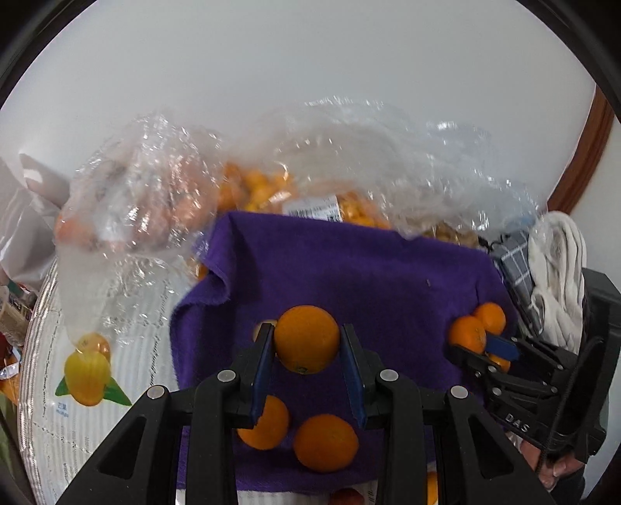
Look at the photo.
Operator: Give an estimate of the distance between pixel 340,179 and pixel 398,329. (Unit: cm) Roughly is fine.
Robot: 16
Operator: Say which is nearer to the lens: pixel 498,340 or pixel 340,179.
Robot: pixel 498,340
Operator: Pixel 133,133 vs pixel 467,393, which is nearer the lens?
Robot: pixel 467,393
